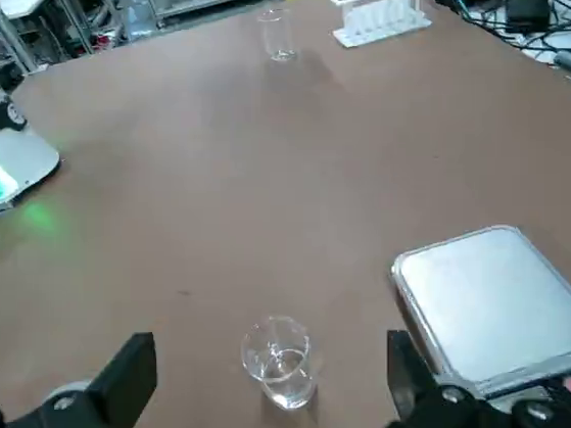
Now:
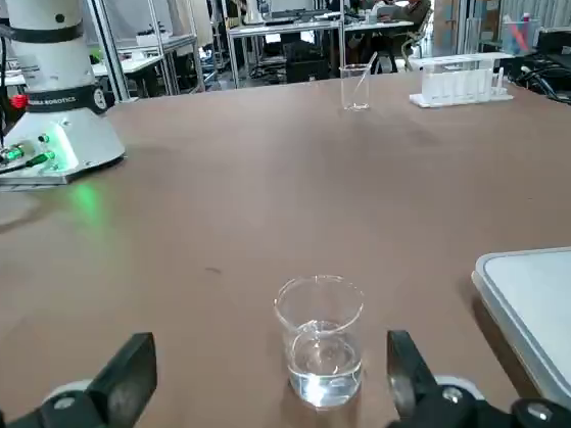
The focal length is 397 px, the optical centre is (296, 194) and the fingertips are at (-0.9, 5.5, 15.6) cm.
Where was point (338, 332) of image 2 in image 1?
[295, 349]
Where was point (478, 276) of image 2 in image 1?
[396, 274]
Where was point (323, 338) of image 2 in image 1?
[285, 353]
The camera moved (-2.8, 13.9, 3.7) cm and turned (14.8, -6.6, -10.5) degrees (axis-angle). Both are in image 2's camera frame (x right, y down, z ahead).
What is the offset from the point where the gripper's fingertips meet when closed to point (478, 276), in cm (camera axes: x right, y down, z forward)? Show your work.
Same point in image 1: (396, 274)
Lens distortion: small
With the camera's turn undone = (396, 274) rotated by (-14.8, 6.6, 10.5) degrees = (430, 419)
Parallax in y = 419 - 276 = 143 px
Pixels from centre = 419 - 194 = 225 px
Depth = (focal length · move down - pixels from centre · move ahead) / parallax = (397 · 13.9 - 225 · 3.7) / 143 = (5518.3 - 832.5) / 143 = 4685.8 / 143 = 32.8 cm
Right of the camera ≈ 15.2 cm
Down from the camera ≈ 6.8 cm
Offset = (right, down, depth) - fingertips = (15.2, 6.8, 32.8) - (-0.9, 5.5, 15.6) = (16.1, 1.3, 17.2) cm
Is that point where the fingertips would close? no
